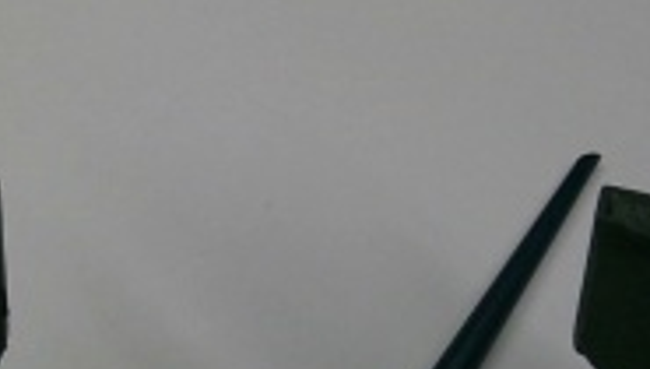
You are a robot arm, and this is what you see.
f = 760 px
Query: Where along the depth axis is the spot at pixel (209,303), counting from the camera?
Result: It's roughly 17.3 cm from the lens.
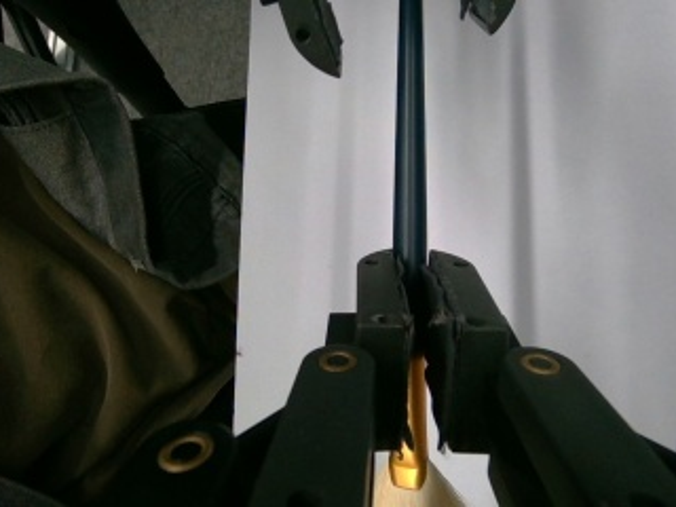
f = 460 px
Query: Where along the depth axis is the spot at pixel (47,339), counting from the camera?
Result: It's roughly 27.4 cm from the lens.
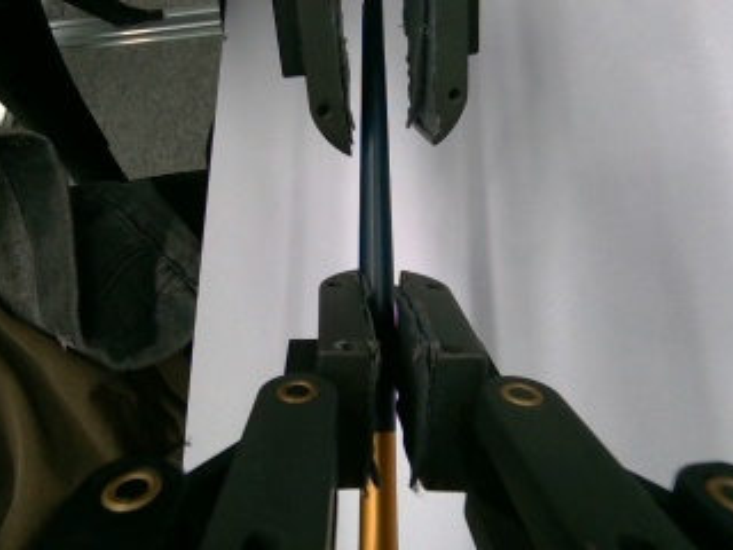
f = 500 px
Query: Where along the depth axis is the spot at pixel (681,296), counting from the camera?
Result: It's roughly 19.0 cm from the lens.
